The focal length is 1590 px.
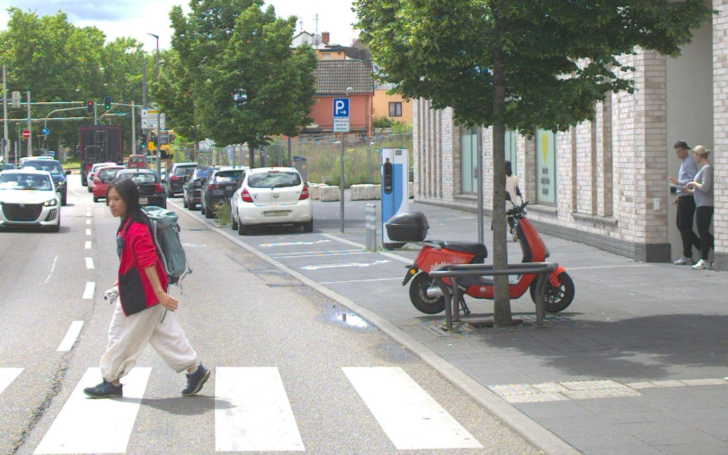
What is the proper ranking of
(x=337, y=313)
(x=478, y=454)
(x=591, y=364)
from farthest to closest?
(x=337, y=313), (x=591, y=364), (x=478, y=454)

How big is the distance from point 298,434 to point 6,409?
213 centimetres

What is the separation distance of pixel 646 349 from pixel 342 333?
3.51 m

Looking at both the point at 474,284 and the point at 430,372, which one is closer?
the point at 430,372

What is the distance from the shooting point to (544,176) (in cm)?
3421

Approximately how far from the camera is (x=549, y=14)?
53.9ft

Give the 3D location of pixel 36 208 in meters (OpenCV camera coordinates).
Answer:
(-7.66, -0.45, 37.18)

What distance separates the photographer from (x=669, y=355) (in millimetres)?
13120

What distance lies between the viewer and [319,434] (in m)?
9.61

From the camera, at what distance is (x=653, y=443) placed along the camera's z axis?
900 centimetres

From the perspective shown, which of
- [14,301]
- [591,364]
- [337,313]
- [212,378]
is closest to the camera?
[212,378]

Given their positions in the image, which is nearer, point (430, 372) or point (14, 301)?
point (430, 372)

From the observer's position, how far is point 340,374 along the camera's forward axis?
12.6 meters

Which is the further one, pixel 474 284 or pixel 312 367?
pixel 474 284

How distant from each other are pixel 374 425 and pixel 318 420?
1.31 ft

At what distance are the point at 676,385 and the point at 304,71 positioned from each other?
29.5 m

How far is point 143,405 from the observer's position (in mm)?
10865

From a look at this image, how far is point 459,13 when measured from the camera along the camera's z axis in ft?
44.4

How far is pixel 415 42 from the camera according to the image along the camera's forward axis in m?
14.4

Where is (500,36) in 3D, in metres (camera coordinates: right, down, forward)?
(1.24, -1.73, 14.50)

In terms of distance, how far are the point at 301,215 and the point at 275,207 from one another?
0.61 meters

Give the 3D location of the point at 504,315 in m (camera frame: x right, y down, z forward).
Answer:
(1.48, 0.92, 16.86)

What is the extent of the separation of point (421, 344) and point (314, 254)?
1407cm
